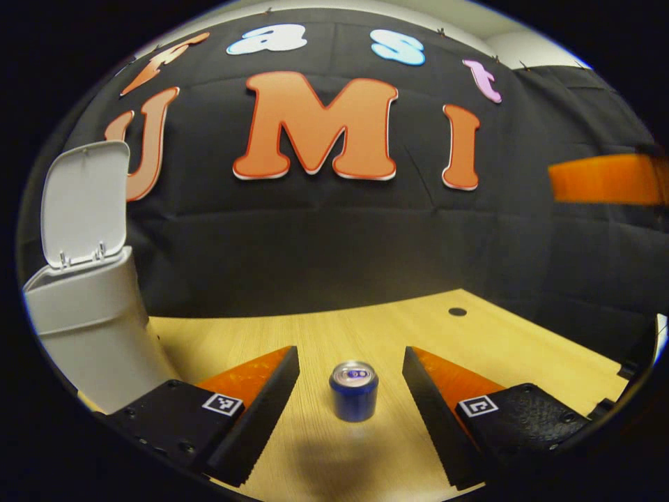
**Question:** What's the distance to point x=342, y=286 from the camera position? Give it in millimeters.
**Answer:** 585 millimeters

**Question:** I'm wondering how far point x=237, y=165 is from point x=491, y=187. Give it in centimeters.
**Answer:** 72 centimeters

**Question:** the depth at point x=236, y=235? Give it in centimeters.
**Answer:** 49 centimeters

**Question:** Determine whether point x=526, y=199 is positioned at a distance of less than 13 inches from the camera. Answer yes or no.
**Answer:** No

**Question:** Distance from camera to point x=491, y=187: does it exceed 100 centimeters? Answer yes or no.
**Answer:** No

